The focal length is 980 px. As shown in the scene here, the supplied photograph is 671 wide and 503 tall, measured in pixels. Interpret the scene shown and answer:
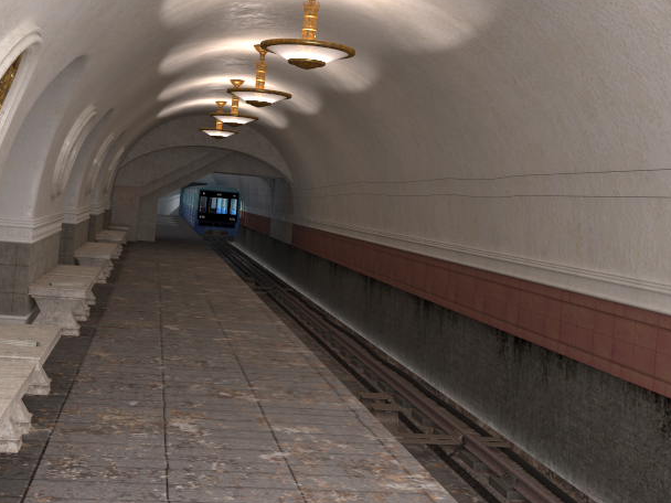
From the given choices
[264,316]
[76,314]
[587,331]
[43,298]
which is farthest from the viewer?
[264,316]

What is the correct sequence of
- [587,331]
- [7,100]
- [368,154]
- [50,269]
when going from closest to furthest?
[7,100] → [587,331] → [50,269] → [368,154]

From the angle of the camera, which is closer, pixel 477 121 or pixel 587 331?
pixel 587 331

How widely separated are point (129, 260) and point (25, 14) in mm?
16658

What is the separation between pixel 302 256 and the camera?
2867 cm

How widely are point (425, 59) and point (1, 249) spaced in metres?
5.41

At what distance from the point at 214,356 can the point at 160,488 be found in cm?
457

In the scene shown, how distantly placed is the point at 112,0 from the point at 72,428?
342 centimetres

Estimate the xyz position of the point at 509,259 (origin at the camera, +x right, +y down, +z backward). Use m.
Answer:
(2.10, 0.09, -11.95)

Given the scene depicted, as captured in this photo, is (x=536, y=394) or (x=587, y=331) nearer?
(x=587, y=331)

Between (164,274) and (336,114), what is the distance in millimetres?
4664

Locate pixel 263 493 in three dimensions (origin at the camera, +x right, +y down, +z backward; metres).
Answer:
(-0.41, 1.36, -5.61)

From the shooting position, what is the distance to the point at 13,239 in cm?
1037

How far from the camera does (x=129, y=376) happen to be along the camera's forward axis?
8.65 meters

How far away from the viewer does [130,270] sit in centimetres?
1954

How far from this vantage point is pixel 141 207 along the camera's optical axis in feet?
102

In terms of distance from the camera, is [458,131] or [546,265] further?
[458,131]

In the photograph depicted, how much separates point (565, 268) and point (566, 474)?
6.96 feet

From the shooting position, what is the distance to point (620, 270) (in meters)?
9.19

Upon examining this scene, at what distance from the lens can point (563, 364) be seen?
10567 mm

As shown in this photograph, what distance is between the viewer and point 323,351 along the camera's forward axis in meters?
18.8

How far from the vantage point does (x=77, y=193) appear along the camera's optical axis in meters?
16.3

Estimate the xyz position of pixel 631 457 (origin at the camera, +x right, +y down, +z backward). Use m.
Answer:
(2.67, 1.85, -9.03)
